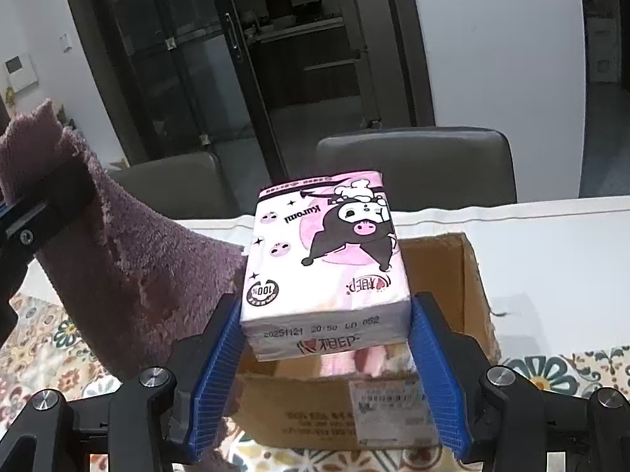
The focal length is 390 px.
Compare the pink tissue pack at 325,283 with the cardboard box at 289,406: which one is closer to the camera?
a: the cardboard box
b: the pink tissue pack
b
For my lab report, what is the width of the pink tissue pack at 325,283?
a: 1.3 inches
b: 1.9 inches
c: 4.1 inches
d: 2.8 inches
b
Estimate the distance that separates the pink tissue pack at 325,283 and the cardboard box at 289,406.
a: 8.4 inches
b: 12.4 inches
a
